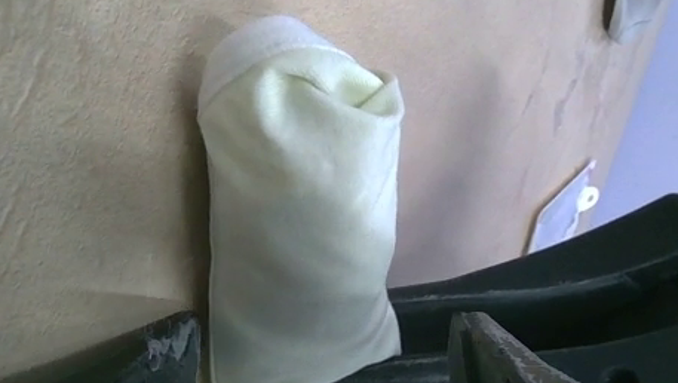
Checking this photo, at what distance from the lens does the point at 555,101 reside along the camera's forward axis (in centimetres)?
39.0

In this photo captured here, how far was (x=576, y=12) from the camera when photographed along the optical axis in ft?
1.191

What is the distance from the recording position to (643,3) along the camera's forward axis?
18.01 inches

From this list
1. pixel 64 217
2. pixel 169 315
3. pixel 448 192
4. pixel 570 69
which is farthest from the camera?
pixel 570 69

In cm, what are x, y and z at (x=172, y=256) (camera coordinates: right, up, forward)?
(-3.5, -1.4, 13.8)

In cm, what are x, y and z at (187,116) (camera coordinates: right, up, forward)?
(-3.0, 1.5, 12.9)

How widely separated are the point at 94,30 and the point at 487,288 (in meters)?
0.124

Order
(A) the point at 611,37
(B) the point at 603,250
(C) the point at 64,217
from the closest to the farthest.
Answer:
(C) the point at 64,217, (B) the point at 603,250, (A) the point at 611,37

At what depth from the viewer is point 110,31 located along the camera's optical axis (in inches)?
4.24

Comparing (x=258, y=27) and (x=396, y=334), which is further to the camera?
(x=396, y=334)

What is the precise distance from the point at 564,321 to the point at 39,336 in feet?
0.469

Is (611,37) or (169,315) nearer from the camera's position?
(169,315)

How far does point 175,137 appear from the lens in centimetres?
12.8

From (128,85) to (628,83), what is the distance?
24.48 inches

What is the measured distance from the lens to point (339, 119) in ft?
0.413

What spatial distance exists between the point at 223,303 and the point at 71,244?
0.040m

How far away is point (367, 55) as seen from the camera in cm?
18.1

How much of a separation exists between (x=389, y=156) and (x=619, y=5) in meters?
0.341

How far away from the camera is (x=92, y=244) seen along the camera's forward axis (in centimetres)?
11.8

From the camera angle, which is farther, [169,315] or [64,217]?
[169,315]

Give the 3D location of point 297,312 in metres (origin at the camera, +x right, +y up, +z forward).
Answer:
(-0.009, -0.027, 0.142)

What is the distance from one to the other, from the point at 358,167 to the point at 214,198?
3.1cm

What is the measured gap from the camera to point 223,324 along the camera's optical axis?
146mm
